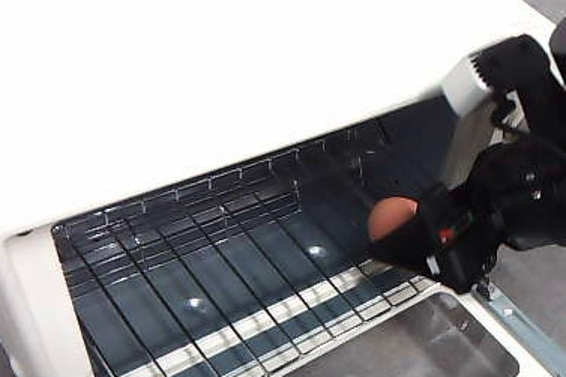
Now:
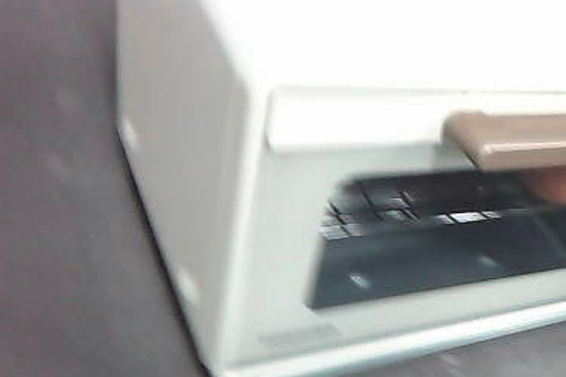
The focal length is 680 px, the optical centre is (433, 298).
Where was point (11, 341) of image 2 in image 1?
out of view
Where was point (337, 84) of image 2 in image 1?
[62, 215]
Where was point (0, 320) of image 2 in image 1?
out of view
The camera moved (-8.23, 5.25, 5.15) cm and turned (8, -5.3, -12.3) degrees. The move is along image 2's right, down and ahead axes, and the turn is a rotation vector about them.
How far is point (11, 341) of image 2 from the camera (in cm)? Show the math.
In image 1: out of view, so can't triangulate
Depth by eye ≈ 35.8 cm
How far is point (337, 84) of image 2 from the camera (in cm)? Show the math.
In image 1: (62, 215)
Lens distortion: small
Corrected for the turn = (62, 215) rotated by (-8, 5.3, 12.3) degrees = (159, 245)
Shift in x = 159 − 337 = -178 px
Pixels from centre = 159 − 433 = -274 px
Depth = (focal length × move right − pixels from centre × move ahead) ÷ shift = (680 × (-8.23) − (-274) × 5.15) ÷ (-178) = (-5596.4 − (-1411.1)) ÷ (-178) = -4185.3 ÷ (-178) = 23.5 cm
